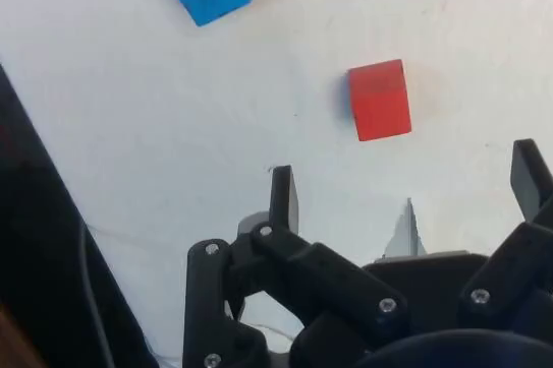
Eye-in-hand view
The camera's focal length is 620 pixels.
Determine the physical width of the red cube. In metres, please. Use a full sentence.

The red cube is roughly 0.05 meters across.

